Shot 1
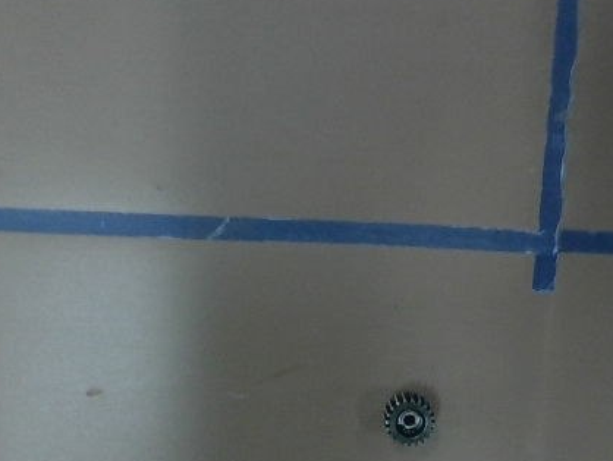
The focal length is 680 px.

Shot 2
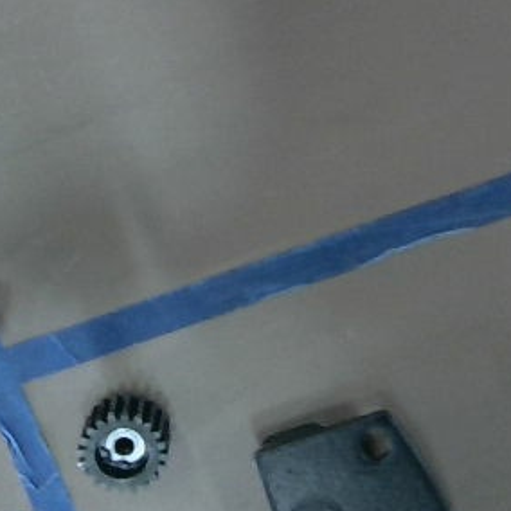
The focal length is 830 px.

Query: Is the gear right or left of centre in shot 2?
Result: left
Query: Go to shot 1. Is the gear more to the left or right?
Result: right
